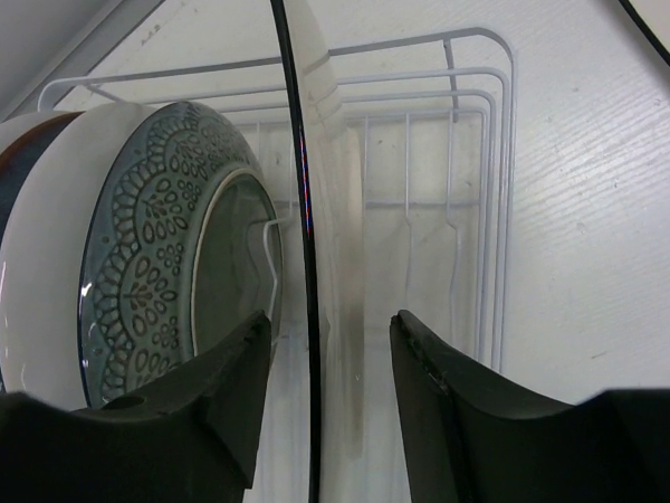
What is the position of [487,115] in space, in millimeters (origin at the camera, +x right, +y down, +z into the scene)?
(107, -96, 309)

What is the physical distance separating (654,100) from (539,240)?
0.363 ft

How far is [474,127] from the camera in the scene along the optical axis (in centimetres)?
31.3

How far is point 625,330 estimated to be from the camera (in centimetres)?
29.0

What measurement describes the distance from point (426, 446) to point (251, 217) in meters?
0.198

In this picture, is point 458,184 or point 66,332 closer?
point 66,332

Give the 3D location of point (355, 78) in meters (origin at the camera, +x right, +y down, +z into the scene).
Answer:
(0.016, -0.134, 0.339)

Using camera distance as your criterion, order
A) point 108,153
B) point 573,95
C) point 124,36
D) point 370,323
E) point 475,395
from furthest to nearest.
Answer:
1. point 124,36
2. point 370,323
3. point 573,95
4. point 108,153
5. point 475,395

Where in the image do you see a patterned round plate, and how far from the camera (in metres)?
(141, 237), 0.174 metres

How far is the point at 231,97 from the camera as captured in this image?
377 mm

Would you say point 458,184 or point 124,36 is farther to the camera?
point 124,36

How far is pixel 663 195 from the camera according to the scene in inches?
10.90

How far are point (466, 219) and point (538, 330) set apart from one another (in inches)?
3.67

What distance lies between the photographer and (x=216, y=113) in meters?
0.254

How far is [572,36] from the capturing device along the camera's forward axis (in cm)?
28.7

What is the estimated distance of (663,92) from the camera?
272mm

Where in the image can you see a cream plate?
(336,192)

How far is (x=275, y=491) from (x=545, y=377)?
25.5 centimetres

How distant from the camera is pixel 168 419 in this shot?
0.061 metres
